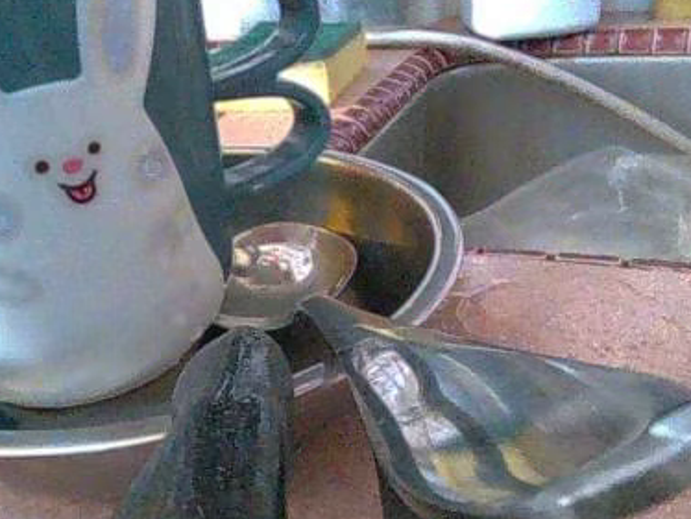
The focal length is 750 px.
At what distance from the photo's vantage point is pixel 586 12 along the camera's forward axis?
49.1 centimetres

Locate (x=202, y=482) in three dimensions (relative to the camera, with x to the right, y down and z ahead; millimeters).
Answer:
(-13, 20, 65)

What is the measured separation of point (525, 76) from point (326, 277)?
34.9 cm

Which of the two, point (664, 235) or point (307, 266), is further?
point (664, 235)

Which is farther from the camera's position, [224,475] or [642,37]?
[642,37]

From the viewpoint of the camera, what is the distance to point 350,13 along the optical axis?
0.49 metres

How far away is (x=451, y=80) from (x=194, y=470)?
450 millimetres

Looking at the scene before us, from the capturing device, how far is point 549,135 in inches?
19.60

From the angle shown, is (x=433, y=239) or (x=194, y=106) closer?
(x=194, y=106)

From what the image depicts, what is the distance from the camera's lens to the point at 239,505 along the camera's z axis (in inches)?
2.54

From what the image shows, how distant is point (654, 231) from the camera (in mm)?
439

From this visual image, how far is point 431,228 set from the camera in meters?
0.17

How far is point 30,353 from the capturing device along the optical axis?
138 millimetres

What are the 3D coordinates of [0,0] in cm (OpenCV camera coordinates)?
(-5.1, -3.9, 11.0)

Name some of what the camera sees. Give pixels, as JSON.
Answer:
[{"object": "shiny metal spoon", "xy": [501, 422]}]

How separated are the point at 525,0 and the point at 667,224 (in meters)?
0.16

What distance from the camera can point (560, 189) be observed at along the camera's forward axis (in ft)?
1.45
